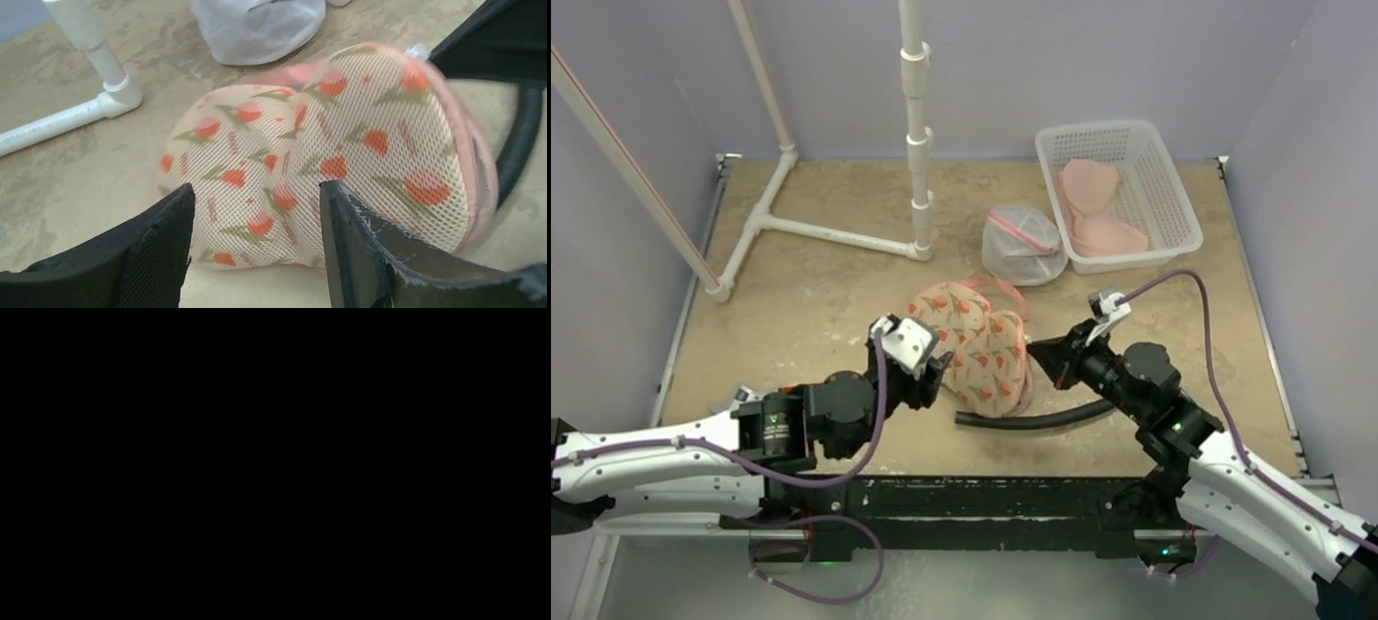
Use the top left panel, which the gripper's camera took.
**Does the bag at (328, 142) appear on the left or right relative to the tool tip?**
Right, no doubt.

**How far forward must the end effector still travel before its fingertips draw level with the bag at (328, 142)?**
Approximately 10.2 centimetres.

